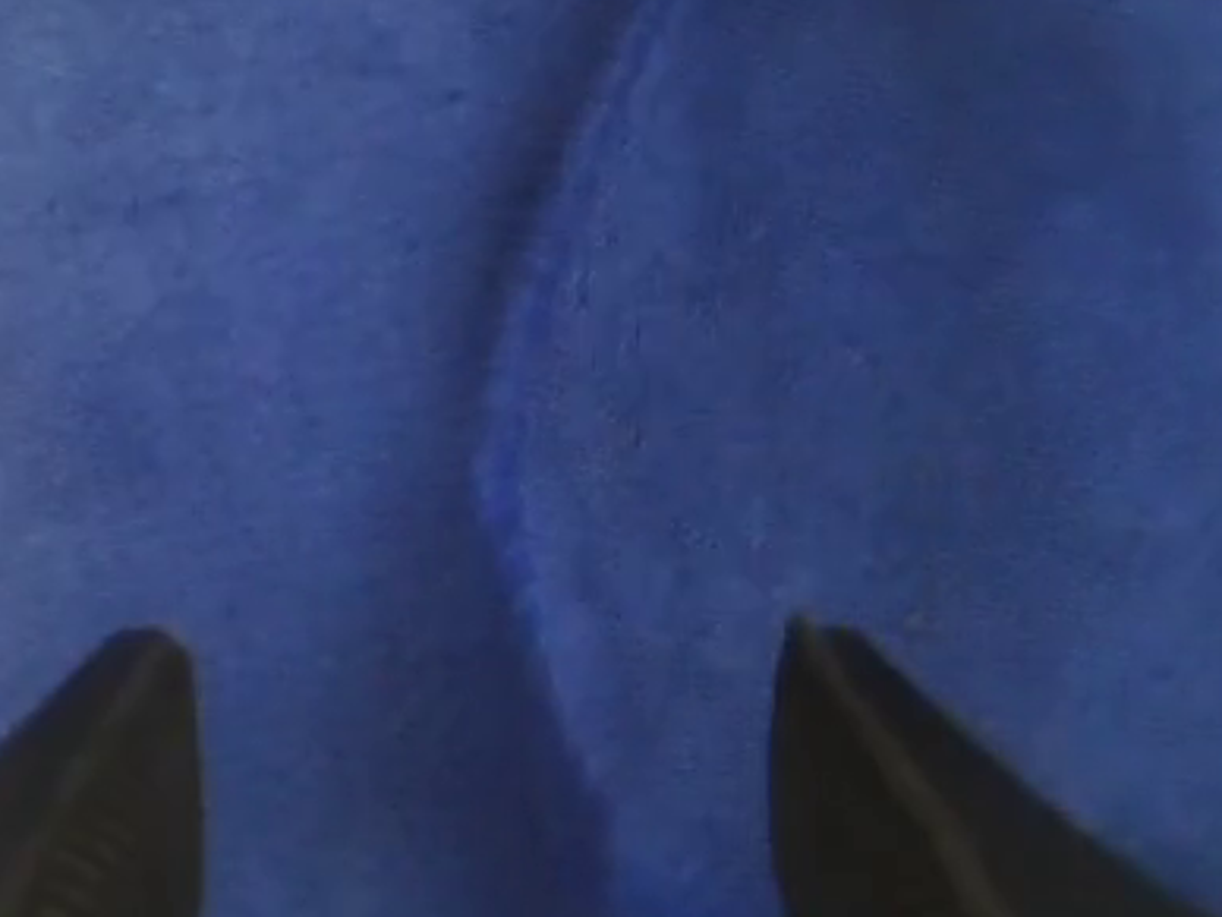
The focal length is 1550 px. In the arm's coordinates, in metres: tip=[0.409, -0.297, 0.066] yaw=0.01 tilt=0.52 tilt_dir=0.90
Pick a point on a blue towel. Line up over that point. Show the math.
Blue towel: at (458, 178)
Where the gripper would land: (367, 666)
Offset right in the picture ≈ 0.008 m
Offset up in the picture ≈ 0.048 m
Picture right, in the arm's axes = (cos(yaw), sin(yaw)) = (cos(0.01), sin(0.01)) = (1.000, 0.010)
Picture up, in the arm's axes = (-sin(yaw), cos(yaw)) = (-0.010, 1.000)
Move = offset right × picture right + offset up × picture up = 0.008 × (1.000, 0.010) + 0.048 × (-0.010, 1.000) = (0.008, 0.048) m
New position = tip + move = (0.409, -0.297) + (0.008, 0.048) = (0.417, -0.249) m
Length of the move = √(0.008² + 0.048²) = 0.049 m
Lined up already (within 0.02 m)? 0.049 ≥ 0.02, so no
